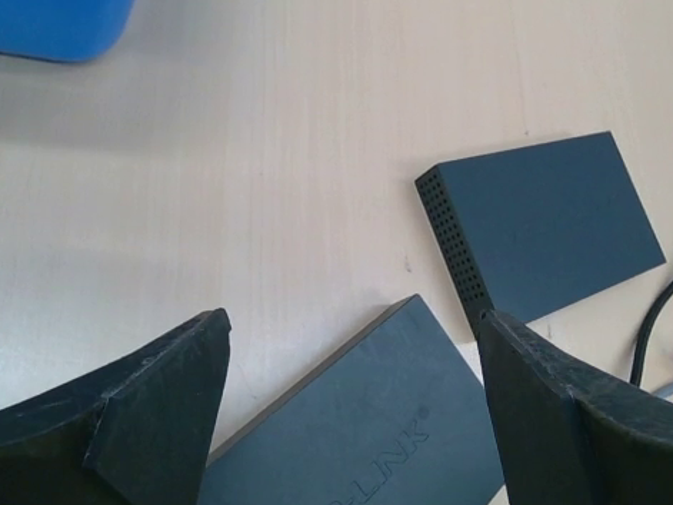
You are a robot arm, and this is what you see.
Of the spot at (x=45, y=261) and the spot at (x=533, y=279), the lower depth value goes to the spot at (x=45, y=261).
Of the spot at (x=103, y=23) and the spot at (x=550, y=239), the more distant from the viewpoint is the spot at (x=550, y=239).
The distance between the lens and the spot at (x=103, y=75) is 26.8 cm.
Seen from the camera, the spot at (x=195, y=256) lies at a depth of 25.9 cm.
